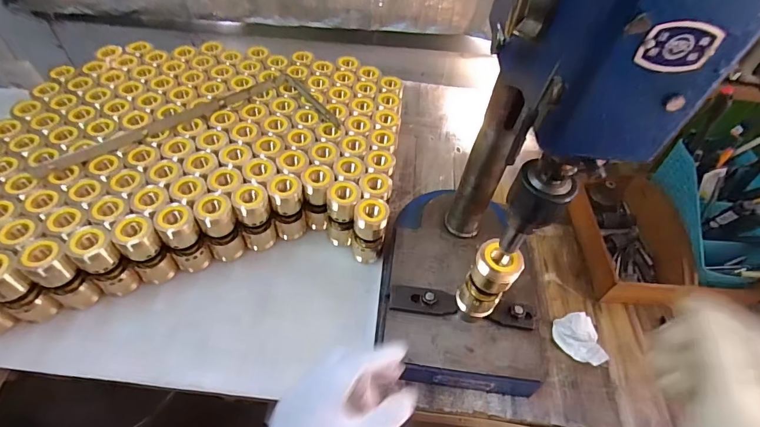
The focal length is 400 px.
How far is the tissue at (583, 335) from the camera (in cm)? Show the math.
Endpoints: (570, 312), (595, 366)
True span ≈ 7.0 cm
Apparent span = √((595 - 570)² + (366 - 312)²) = 60 px
Depth = focal length · true span / apparent span = 400 · 7.0 / 60 = 46.7 cm
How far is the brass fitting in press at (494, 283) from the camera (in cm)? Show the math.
Endpoints: (499, 238), (462, 311)
True span ≈ 8.2 cm
Apparent span = √((499 - 462)² + (311 - 238)²) = 82 px
Depth = focal length · true span / apparent span = 400 · 8.2 / 82 = 40.0 cm
